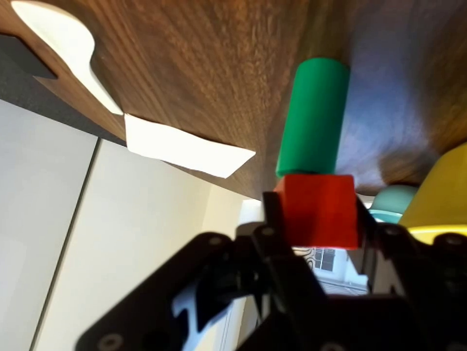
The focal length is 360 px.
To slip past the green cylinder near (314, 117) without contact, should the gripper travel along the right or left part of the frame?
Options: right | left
left
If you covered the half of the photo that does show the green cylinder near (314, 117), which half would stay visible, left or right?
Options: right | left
left
